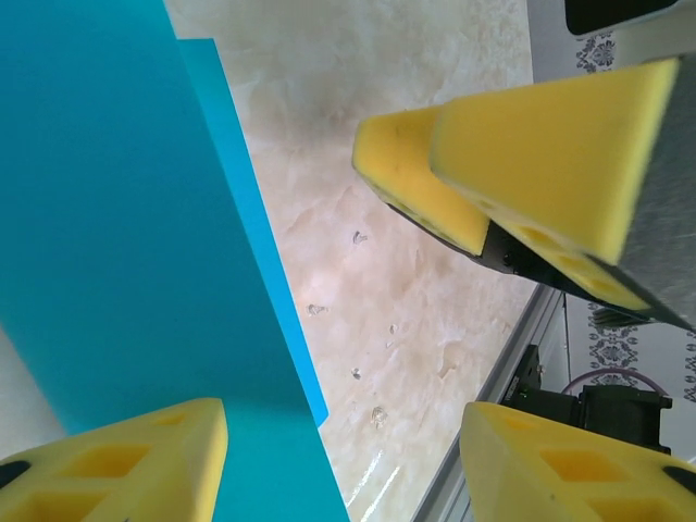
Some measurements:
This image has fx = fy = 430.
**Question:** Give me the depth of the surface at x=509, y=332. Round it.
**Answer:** Roughly 49 cm from the viewpoint.

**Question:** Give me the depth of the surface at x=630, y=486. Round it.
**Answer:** Roughly 6 cm from the viewpoint.

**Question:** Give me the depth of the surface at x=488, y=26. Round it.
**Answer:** Roughly 41 cm from the viewpoint.

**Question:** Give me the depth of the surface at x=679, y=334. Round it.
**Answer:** Roughly 66 cm from the viewpoint.

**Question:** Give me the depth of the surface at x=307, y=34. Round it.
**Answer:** Roughly 21 cm from the viewpoint.

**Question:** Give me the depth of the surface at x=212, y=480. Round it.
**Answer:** Roughly 8 cm from the viewpoint.

